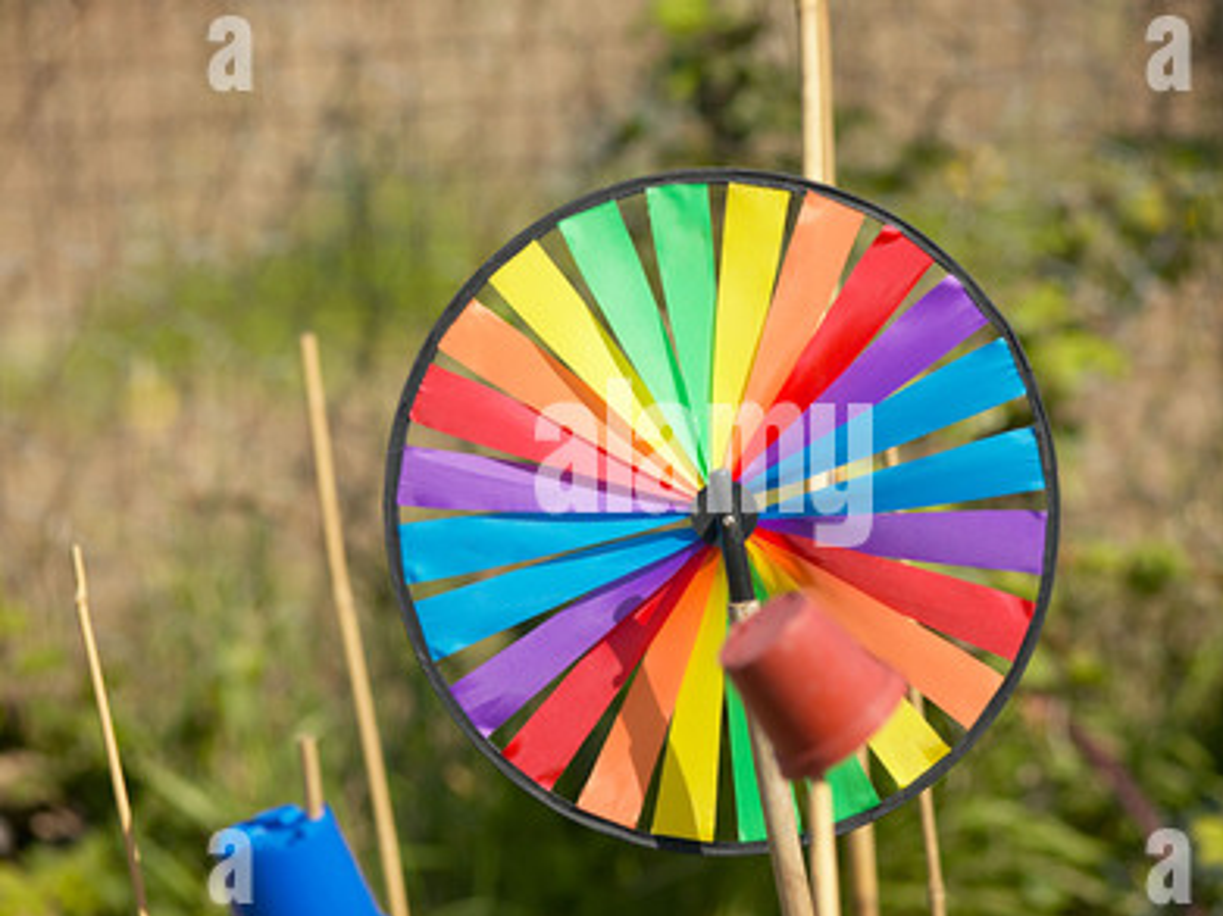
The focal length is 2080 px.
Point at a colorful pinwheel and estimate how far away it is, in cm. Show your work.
Location: (636, 451)
Edge pixels: (411, 633), (1024, 357)
Apparent span = √((1024 − 411)² + (633 − 357)²) = 672 px
True span ≈ 29.2 cm
Distance = focal length × true span / apparent span = 2080 × 29.2 / 672 = 90.4 cm
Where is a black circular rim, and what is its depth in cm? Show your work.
Location: (720, 179)
Edge pixels: (408, 379), (1040, 629)
Apparent span = √((1040 − 408)² + (629 − 379)²) = 680 px
True span ≈ 28.6 cm
Distance = focal length × true span / apparent span = 2080 × 28.6 / 680 = 87.5 cm
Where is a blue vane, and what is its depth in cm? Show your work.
Location: (930, 479)
Edge pixels: (764, 514), (1040, 458)
Apparent span = √((1040 − 764)² + (514 − 458)²) = 282 px
True span ≈ 12.2 cm
Distance = focal length × true span / apparent span = 2080 × 12.2 / 282 = 90.0 cm
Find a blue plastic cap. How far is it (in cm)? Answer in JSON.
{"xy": [304, 880], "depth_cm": 86.2}
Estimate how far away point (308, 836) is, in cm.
86.5
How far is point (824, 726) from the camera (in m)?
0.768
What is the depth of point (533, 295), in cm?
90.0
